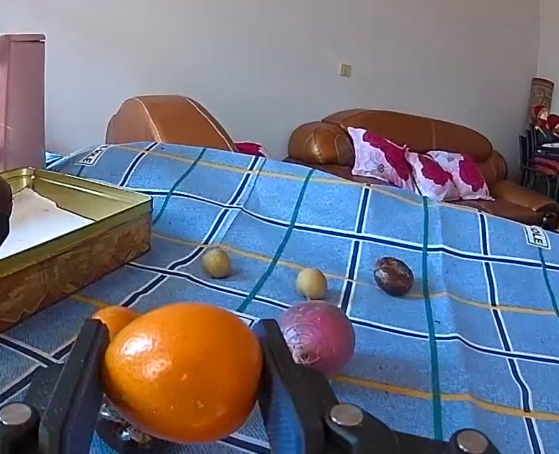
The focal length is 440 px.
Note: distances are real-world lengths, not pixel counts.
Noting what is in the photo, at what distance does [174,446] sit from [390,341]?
0.191m

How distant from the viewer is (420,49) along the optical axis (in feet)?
10.478

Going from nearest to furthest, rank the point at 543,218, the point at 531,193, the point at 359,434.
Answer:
the point at 359,434, the point at 543,218, the point at 531,193

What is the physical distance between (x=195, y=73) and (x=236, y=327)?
2.719 meters

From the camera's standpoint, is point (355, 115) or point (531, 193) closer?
point (355, 115)

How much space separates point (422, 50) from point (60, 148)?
282.4 centimetres

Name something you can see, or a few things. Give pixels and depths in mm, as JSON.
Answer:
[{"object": "dark fruit", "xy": [392, 275], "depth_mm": 399}, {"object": "purple fruit", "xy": [320, 332], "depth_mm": 248}, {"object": "tin", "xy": [58, 277], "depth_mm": 293}, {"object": "blue checked tablecloth", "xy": [525, 404], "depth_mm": 259}]

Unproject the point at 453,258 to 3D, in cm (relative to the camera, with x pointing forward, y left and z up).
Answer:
(45.8, -19.7, -3.5)

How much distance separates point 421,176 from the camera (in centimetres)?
262.7

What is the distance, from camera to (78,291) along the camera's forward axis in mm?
318

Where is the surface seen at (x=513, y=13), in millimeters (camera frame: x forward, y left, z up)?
(3528, -2478, 2031)

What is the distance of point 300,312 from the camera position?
262 mm

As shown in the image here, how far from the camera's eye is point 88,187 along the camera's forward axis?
17.32 inches

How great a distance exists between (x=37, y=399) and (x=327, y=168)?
2600 millimetres

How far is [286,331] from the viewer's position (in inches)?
10.09

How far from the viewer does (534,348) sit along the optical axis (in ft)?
1.087

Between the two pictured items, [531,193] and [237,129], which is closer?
[237,129]

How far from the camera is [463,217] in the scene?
0.505 metres
